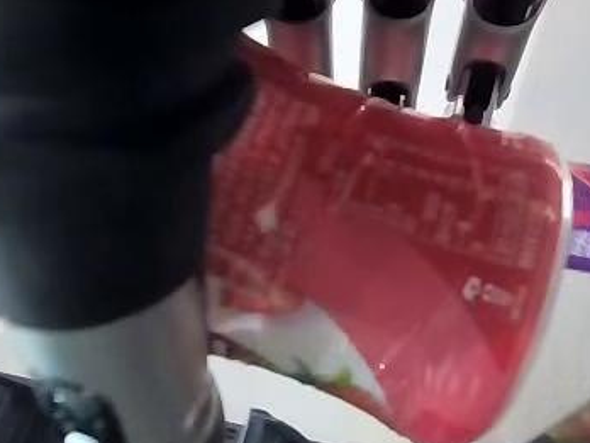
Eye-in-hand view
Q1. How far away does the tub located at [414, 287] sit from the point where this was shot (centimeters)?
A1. It's roughly 9.1 centimeters from the lens.

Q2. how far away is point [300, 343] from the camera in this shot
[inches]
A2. It's 3.7 inches away.

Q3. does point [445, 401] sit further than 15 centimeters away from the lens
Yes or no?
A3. no

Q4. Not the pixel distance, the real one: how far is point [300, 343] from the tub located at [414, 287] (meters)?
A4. Close to 0.023 meters.

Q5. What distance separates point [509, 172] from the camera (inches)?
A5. It's 3.7 inches away.

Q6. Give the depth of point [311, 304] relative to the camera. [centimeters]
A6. It's 9.3 centimeters away.

